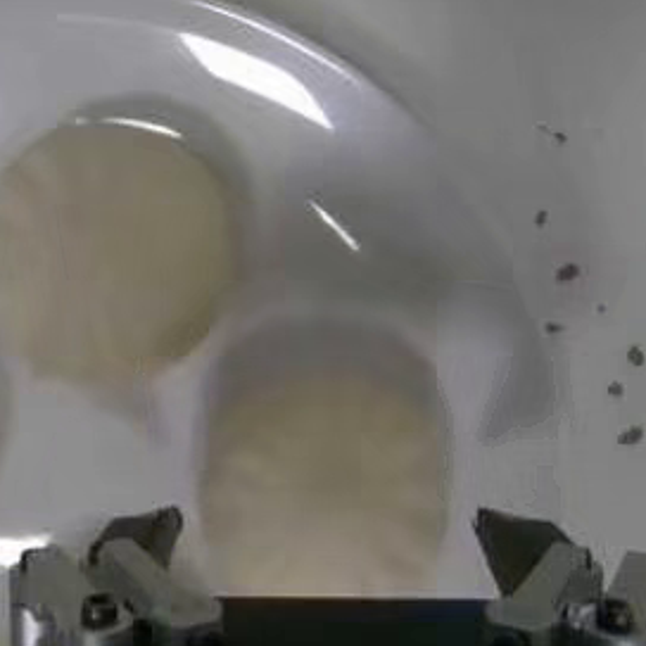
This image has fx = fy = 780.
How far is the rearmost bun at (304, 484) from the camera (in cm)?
26.4
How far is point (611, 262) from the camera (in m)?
0.281
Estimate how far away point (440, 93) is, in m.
0.274
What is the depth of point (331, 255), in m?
0.257
